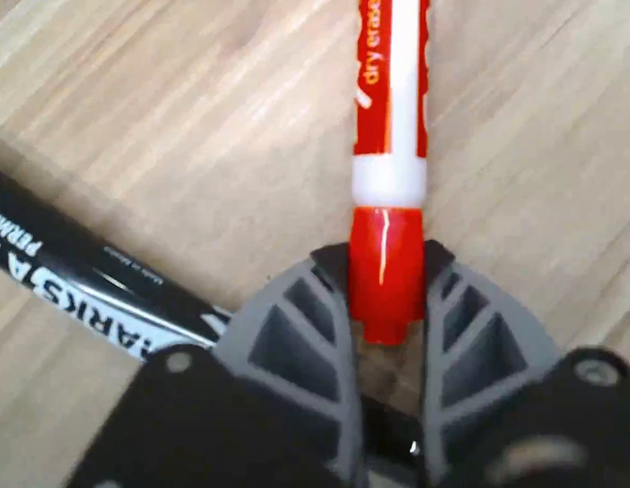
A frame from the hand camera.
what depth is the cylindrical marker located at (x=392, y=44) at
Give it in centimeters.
Its depth is about 10.4 cm.

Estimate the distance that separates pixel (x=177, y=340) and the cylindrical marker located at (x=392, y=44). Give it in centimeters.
Looks like 7.6 cm.

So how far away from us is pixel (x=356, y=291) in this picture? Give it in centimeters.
The camera is 10.9 cm from pixel (x=356, y=291).

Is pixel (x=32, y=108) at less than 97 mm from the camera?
No.

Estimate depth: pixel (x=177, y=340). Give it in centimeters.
It's about 11.2 cm away.

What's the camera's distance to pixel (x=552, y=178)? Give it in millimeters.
124 mm.

